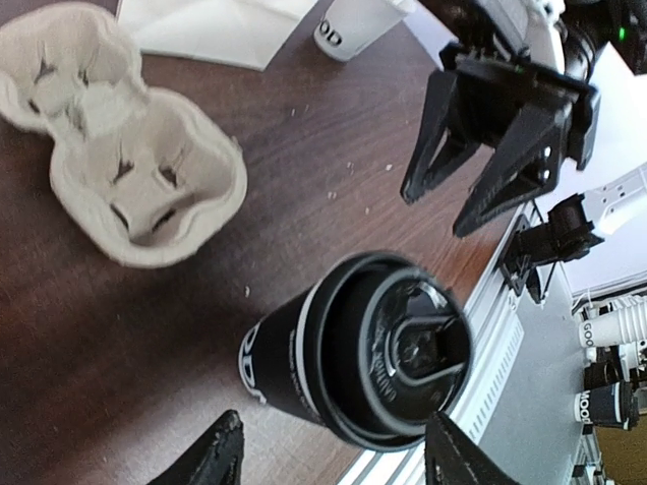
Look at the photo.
Q1. i need the depth for the point at column 83, row 380
I need it in cm. Answer in a sentence.
A1. The point at column 83, row 380 lies at roughly 15.1 centimetres from the camera.

Q2. Out of the point at column 373, row 256 and the point at column 298, row 447, which one is the farther away? Answer in a sentence.
A2. Ranking the point at column 373, row 256 and the point at column 298, row 447 by depth, the farther comes out as the point at column 298, row 447.

Q3. How much distance separates the camera from the point at column 304, row 441? I need it in cm. Answer in a sentence.
A3. The distance from the camera to the point at column 304, row 441 is 21.4 centimetres.

Q4. The point at column 304, row 441 from the point at column 423, row 89, distance? I need it in cm. Answer in a sentence.
A4. The distance separating the point at column 304, row 441 and the point at column 423, row 89 is roughly 52.6 centimetres.

